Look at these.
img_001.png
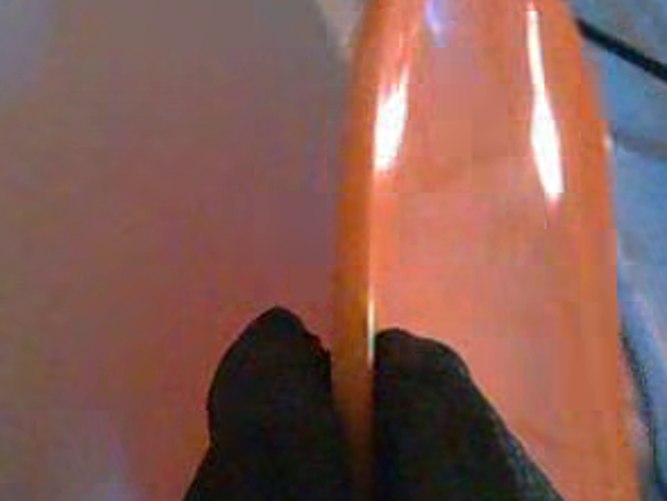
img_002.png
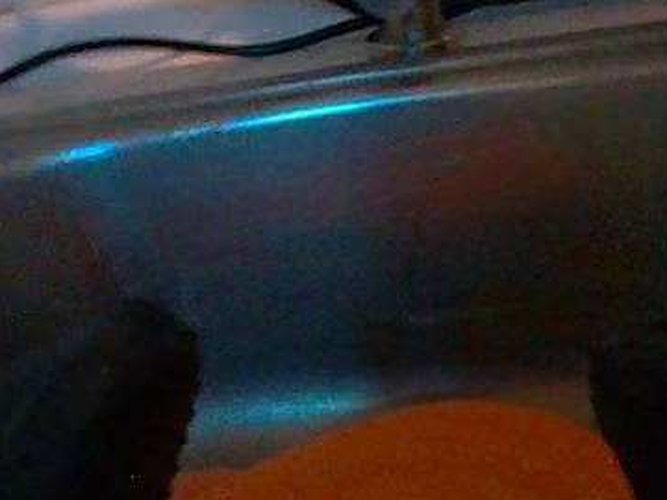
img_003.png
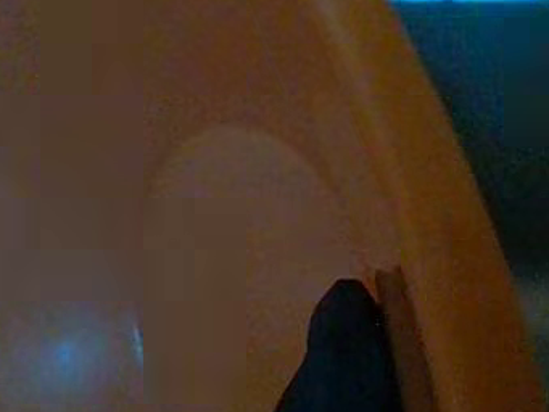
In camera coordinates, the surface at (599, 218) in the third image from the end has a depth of 236 mm.
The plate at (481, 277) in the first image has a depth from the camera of 184 mm.
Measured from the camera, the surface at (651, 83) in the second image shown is 299 mm away.
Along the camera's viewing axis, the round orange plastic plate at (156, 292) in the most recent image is 151 mm out.
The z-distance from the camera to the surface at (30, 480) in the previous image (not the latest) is 61 mm.
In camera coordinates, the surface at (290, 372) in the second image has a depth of 374 mm.
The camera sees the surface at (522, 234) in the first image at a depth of 201 mm.
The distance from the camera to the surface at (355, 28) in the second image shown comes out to 374 mm.
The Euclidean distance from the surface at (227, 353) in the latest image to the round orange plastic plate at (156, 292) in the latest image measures 29 mm.
